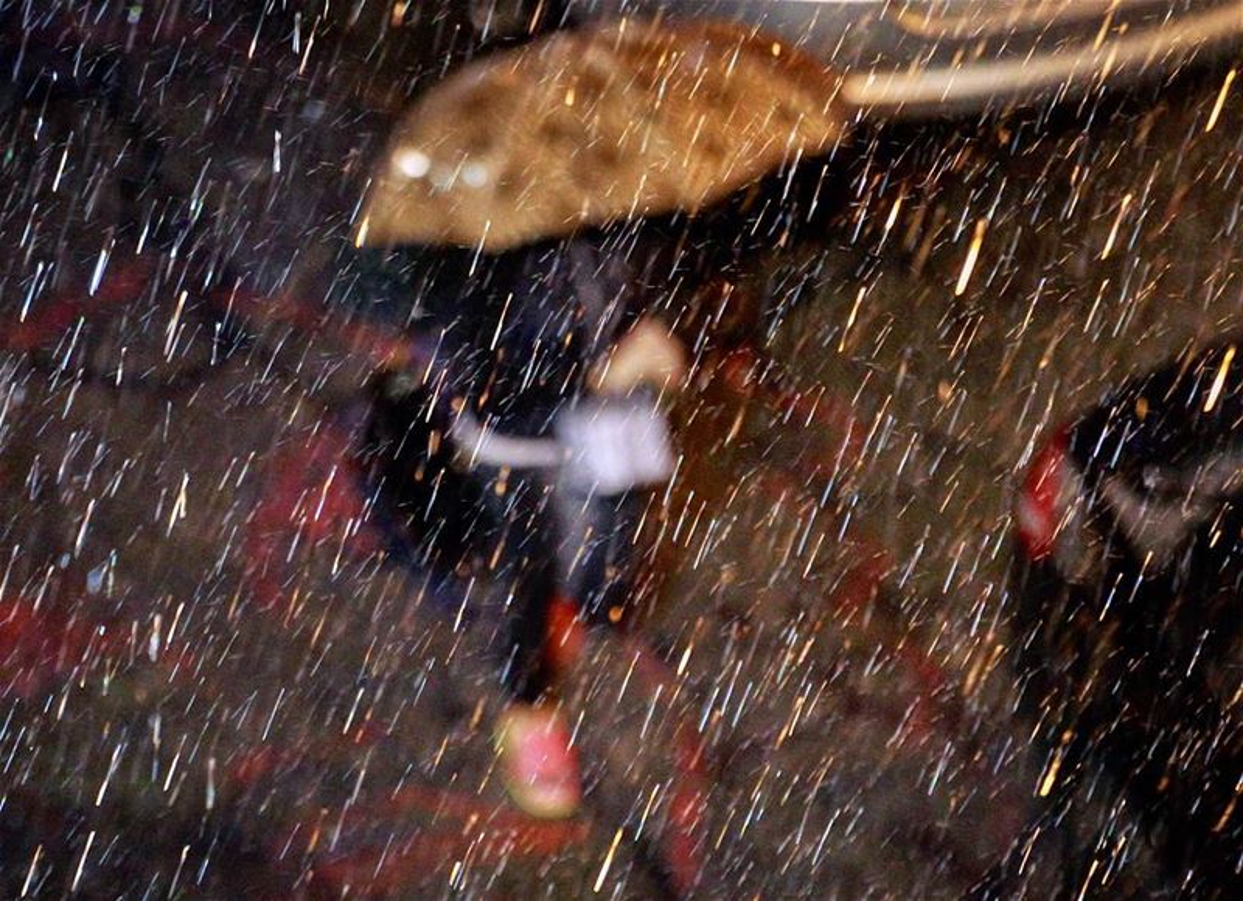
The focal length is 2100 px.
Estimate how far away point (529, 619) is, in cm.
415.0
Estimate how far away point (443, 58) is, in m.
4.93
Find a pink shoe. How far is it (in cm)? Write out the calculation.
Position in the image: (538, 761)
Edges: (516, 704), (558, 817)
Size in the image = sqrt((558 - 516)**2 + (817 - 704)**2) = 121 px
True size ~ 22.5 cm
Depth = focal length * true size / size in the image = 2100 * 22.5 / 121 = 390.5 cm
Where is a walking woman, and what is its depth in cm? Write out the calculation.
Position in the image: (546, 452)
Edges: (541, 243), (550, 816)
Size in the image = sqrt((550 - 541)**2 + (816 - 243)**2) = 573 px
True size ~ 119.8 cm
Depth = focal length * true size / size in the image = 2100 * 119.8 / 573 = 439.1 cm
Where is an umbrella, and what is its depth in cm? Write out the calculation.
Position in the image: (597, 131)
Edges: (369, 191), (839, 80)
Size in the image = sqrt((839 - 369)**2 + (191 - 80)**2) = 483 px
True size ~ 97.5 cm
Depth = focal length * true size / size in the image = 2100 * 97.5 / 483 = 423.9 cm
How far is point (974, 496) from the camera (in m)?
4.33
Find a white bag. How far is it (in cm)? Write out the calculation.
Position in the image: (614, 445)
Edges: (563, 446), (671, 441)
Size in the image = sqrt((671 - 563)**2 + (446 - 441)**2) = 108 px
True size ~ 22.6 cm
Depth = focal length * true size / size in the image = 2100 * 22.6 / 108 = 439.4 cm
